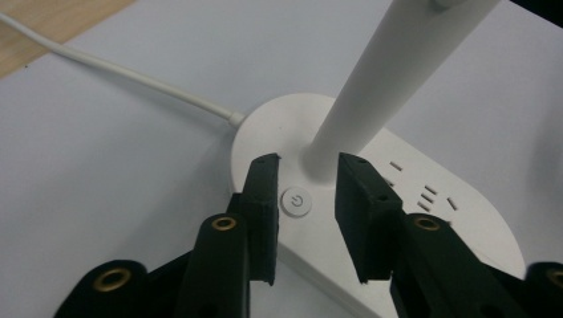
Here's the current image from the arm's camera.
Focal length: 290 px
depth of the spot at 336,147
~11.2 cm.

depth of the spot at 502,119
~24.9 cm.

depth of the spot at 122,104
~18.9 cm.

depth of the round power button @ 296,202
~14.8 cm.

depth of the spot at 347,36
~25.7 cm.

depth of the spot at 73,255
~14.8 cm.

